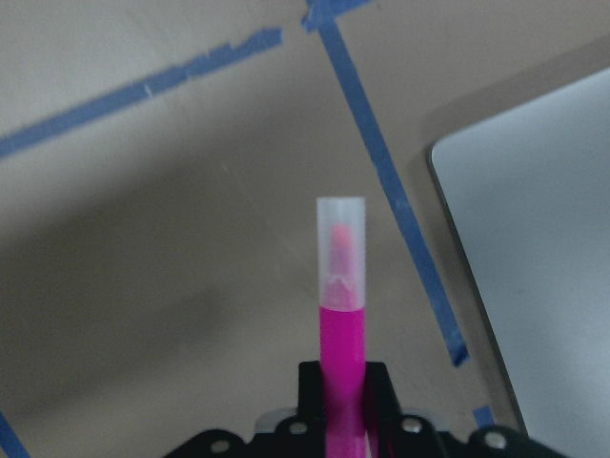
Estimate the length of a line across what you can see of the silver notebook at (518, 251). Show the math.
Physical size ≈ 17.5 cm
Edge pixels: (518, 106), (518, 420)
Size in pixels = 420 − 106 = 314 px
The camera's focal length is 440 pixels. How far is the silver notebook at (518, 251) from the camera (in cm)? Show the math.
Depth = focal length × physical size ÷ size in pixels = 440 × 17.5 ÷ 314 = 24.5 cm
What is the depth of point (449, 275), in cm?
24.2
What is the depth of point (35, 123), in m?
0.211
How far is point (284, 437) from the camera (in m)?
0.110
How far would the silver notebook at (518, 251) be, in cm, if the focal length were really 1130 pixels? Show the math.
Depth = focal length × physical size ÷ size in pixels = 1130 × 17.5 ÷ 314 = 63.0 cm
